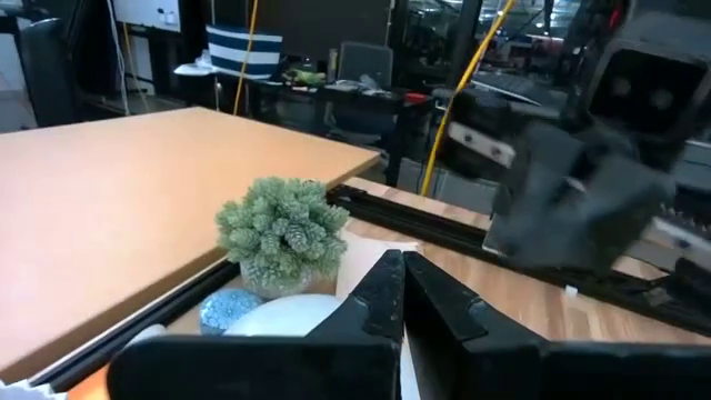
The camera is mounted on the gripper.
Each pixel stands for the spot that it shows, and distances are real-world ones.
How far would I have to move to get from pixel (354, 19) to pixel (232, 218) in a straight line?
Answer:
3023mm.
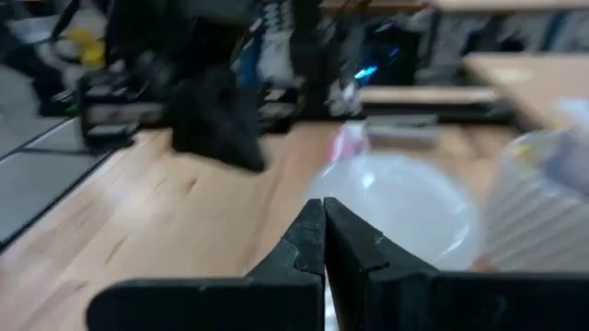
How far would I have to move to get from pixel (546, 76) to pixel (213, 272) in a straight line?
Answer:
927mm.
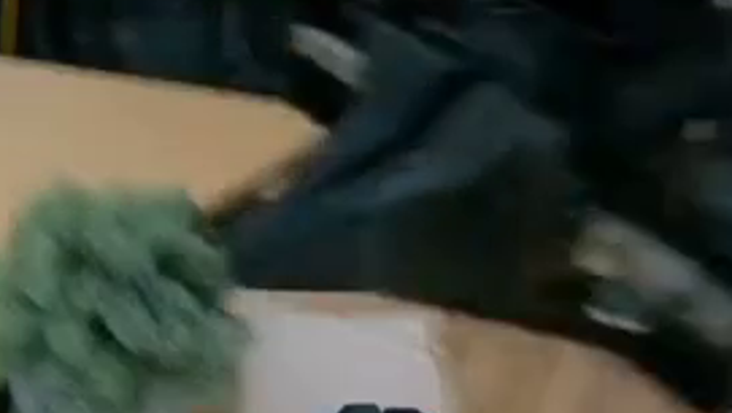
How far would I have to move to get from pixel (14, 152) to pixel (571, 344) in a straight line?
Answer:
597mm.
